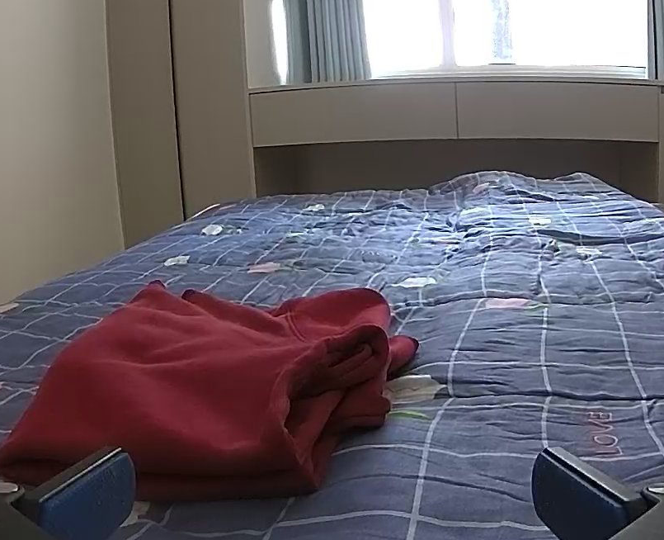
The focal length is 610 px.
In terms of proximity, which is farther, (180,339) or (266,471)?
(180,339)

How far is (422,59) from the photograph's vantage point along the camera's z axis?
2.393m

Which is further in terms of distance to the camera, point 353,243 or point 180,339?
point 353,243

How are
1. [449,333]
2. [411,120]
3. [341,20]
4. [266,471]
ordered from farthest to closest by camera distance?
[341,20]
[411,120]
[449,333]
[266,471]

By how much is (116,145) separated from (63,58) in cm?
42.1

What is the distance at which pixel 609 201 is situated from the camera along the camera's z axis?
1.115 m

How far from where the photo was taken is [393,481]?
0.953 ft

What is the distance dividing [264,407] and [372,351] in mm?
81

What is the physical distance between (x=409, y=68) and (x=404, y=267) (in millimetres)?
1807

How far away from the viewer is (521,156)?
6.455ft

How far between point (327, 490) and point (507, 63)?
2.319m

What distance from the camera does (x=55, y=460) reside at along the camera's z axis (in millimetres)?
311

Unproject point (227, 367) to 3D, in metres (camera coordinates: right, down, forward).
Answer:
(-0.064, 0.059, 0.369)

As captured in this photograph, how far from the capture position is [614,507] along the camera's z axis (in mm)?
92

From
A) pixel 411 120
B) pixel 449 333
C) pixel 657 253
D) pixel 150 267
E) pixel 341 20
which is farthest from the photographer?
pixel 341 20

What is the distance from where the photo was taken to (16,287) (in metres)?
1.648

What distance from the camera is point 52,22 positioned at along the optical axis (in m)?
1.757

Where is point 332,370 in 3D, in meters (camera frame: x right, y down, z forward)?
(0.000, 0.058, 0.355)

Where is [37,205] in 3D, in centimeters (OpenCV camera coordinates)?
(-90.6, -20.8, 174.7)

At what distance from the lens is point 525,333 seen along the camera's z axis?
48.7 centimetres

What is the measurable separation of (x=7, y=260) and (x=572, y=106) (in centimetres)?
177.6

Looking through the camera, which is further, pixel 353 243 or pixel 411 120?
pixel 411 120

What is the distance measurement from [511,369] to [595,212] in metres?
0.719
